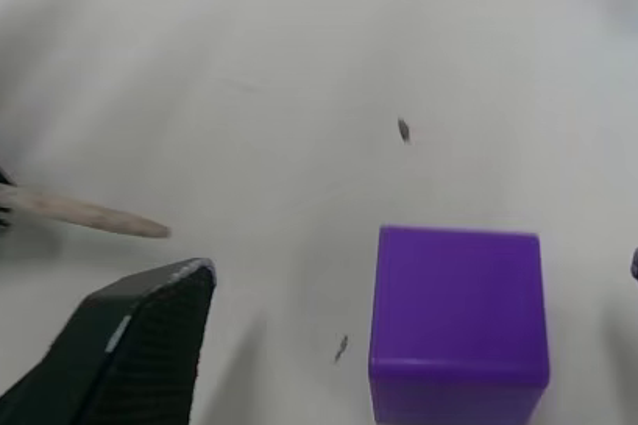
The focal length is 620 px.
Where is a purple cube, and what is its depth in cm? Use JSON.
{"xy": [457, 341], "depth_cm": 9.5}
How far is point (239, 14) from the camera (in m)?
0.19
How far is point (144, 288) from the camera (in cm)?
8.0
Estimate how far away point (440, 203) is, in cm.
14.7
